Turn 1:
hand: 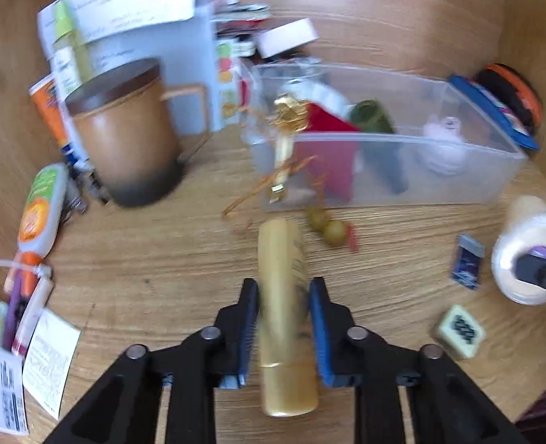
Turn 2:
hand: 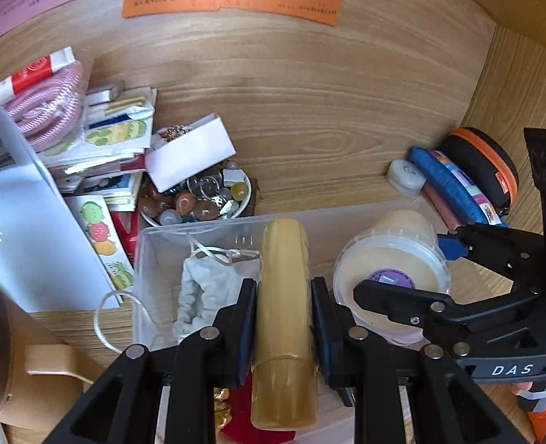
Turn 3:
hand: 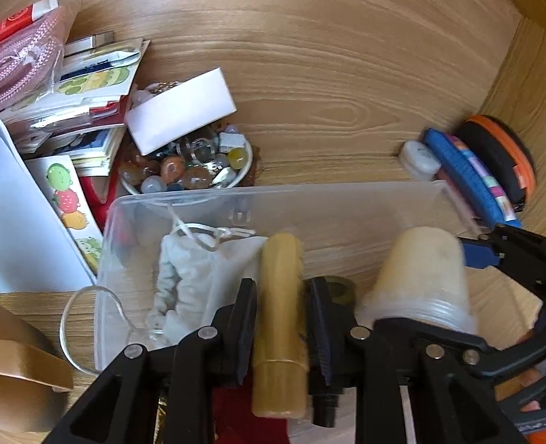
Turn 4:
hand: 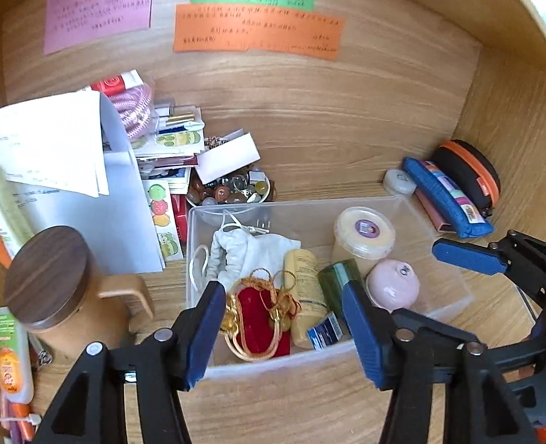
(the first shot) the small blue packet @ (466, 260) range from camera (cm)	16.3
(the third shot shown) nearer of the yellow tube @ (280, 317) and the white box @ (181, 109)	yellow tube
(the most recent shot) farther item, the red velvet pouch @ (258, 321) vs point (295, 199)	point (295, 199)
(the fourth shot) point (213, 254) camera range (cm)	25.6
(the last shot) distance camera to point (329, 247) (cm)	32.3
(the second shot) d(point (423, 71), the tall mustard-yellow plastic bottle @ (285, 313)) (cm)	36.1
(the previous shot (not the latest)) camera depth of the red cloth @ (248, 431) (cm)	8.4
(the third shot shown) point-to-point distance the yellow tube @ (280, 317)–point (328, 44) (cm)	23.7
